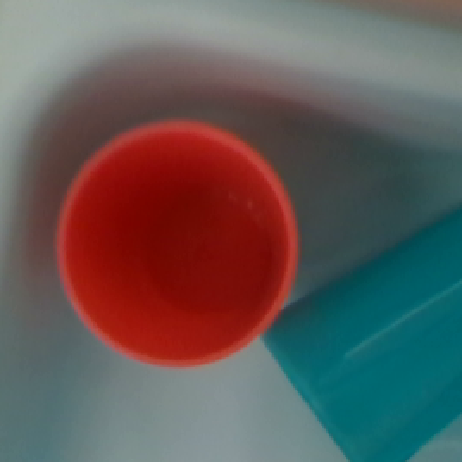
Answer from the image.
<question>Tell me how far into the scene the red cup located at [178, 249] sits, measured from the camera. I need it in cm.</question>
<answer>23 cm</answer>
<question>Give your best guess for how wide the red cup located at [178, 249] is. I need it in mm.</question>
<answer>41 mm</answer>
